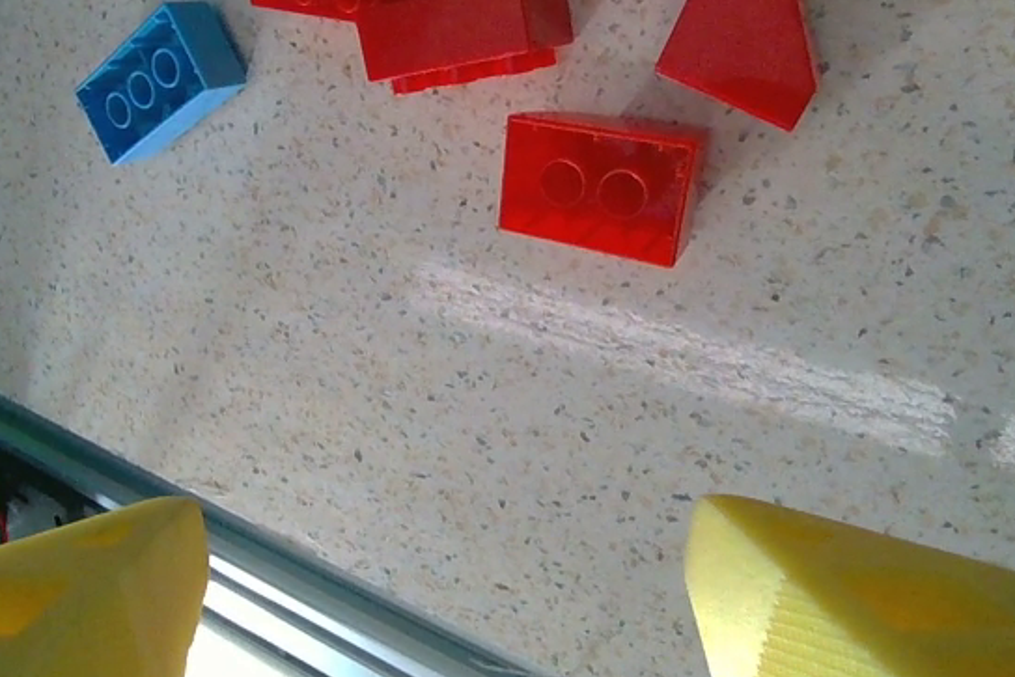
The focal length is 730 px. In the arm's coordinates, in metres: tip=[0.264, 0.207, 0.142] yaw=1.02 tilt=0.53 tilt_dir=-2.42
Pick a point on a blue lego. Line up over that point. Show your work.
Blue lego: at (157, 82)
Spot straight below the gripper: (673, 256)
Offset right in the picture ≈ -0.173 m
Offset up in the picture ≈ 0.045 m
Picture right, in the arm's axes = (cos(yaw), sin(yaw)) = (cos(1.02), sin(1.02)) = (0.523, 0.852)
Picture up, in the arm's axes = (-sin(yaw), cos(yaw)) = (-0.852, 0.523)
Move = offset right × picture right + offset up × picture up = -0.173 × (0.523, 0.852) + 0.045 × (-0.852, 0.523) = (-0.129, -0.124) m
Target = tip + move = (0.264, 0.207) + (-0.129, -0.124) = (0.135, 0.083) m
Distance to move = √((-0.129)² + (-0.124)²) = 0.179 m
Lined up already (within 0.02 m)? 0.179 ≥ 0.02, so no
